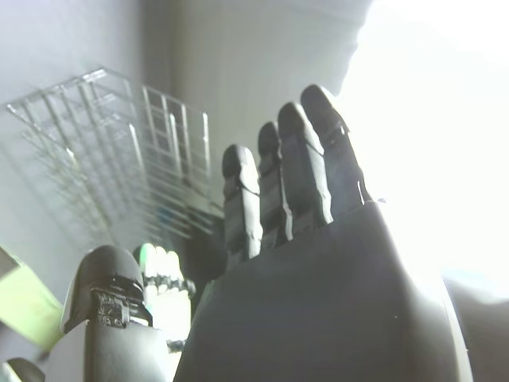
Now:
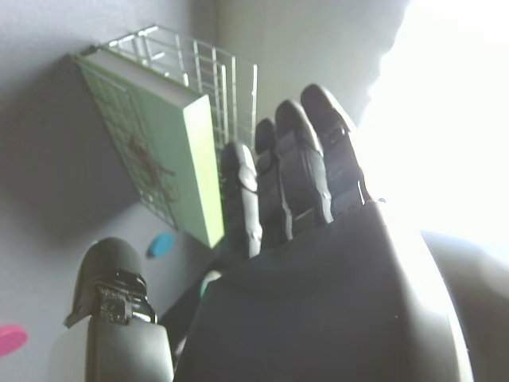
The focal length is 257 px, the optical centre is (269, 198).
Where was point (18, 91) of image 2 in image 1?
out of view
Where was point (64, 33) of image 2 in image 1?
out of view
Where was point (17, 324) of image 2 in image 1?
out of view
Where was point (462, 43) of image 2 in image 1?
[404, 88]
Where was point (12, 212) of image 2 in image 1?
out of view
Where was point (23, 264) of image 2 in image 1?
out of view
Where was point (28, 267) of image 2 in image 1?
out of view
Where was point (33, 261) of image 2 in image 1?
out of view
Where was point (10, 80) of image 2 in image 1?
out of view
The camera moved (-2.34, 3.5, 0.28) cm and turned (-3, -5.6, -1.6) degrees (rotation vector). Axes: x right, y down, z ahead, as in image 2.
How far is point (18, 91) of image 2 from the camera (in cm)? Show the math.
Same point in image 1: out of view, so can't triangulate
Depth by eye ≈ 22.8 cm
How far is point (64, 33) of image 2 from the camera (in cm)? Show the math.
Same point in image 1: out of view, so can't triangulate
Depth by eye ≈ 23.6 cm
